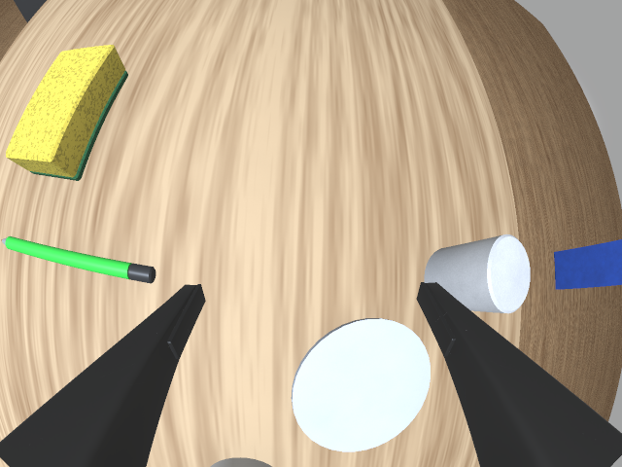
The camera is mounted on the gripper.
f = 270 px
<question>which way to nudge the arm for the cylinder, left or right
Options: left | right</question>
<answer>right</answer>
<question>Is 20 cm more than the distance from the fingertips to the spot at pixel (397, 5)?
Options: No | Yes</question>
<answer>No</answer>
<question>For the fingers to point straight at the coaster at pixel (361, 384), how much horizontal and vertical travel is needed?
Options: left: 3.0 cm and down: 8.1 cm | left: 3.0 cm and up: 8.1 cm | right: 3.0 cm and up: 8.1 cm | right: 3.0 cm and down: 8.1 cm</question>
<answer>right: 3.0 cm and down: 8.1 cm</answer>
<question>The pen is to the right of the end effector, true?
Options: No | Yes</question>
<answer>No</answer>
